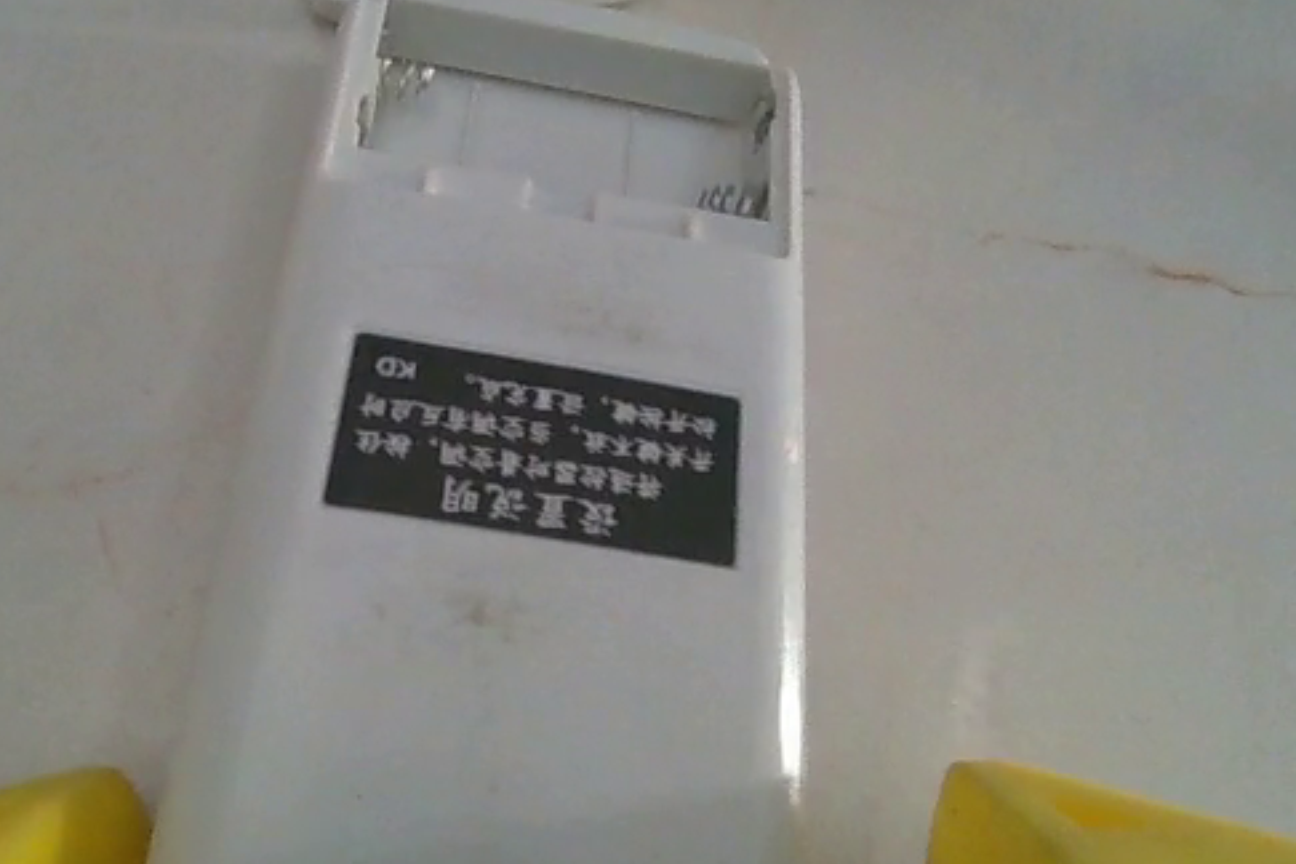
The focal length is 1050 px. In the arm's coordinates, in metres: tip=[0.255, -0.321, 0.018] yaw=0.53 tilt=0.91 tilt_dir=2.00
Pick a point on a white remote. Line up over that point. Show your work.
White remote: at (529, 596)
Where the gripper would land: (520, 820)
Gap right in the picture ≈ -0.001 m
Gap up in the picture ≈ 0.017 m
Picture right, in the arm's axes = (cos(yaw), sin(yaw)) = (cos(0.53), sin(0.53)) = (0.863, 0.506)
Picture up, in the arm's axes = (-sin(yaw), cos(yaw)) = (-0.506, 0.863)
Move = gap right × picture right + gap up × picture up = -0.001 × (0.863, 0.506) + 0.017 × (-0.506, 0.863) = (-0.009, 0.014) m
New position = tip + move = (0.255, -0.321) + (-0.009, 0.014) = (0.246, -0.307) m
Length of the move = √((-0.009)² + 0.014²) = 0.017 m
Already lined up (within 0.02 m)? 0.017 < 0.02, so yes
